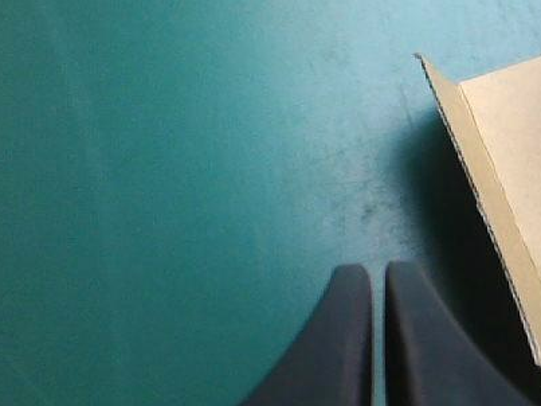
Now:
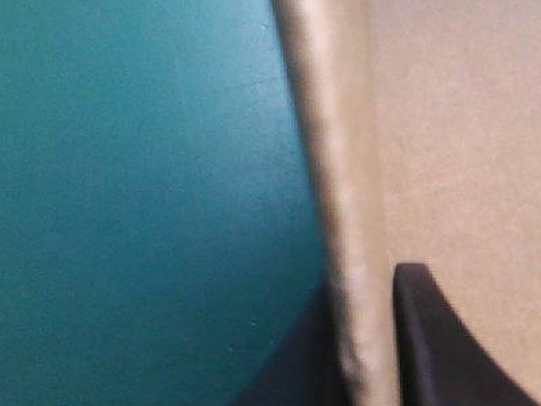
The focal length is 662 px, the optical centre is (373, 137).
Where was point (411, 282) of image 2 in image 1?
on the gripper
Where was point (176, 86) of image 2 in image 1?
[417, 98]
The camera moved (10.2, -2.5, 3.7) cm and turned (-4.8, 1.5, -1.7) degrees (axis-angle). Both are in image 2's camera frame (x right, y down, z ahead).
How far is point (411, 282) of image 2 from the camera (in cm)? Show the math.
In image 1: it moves with the camera, so can't triangulate
Depth by eye ≈ 10.6 cm
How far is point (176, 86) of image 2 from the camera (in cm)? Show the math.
In image 1: (417, 98)
Lens distortion: small
Corrected for the turn = (417, 98) rotated by (4.8, -1.5, 1.7) degrees = (402, 43)
Shift in x = 402 - 176 = 226 px
Pixels from centre = 402 - 373 = 29 px
Depth = (focal length · move right - pixels from centre · move ahead) / shift = (662 · 10.2 - 29 · 3.7) / 226 = (6752.4 - 107.3) / 226 = 6645.1 / 226 = 29.4 cm
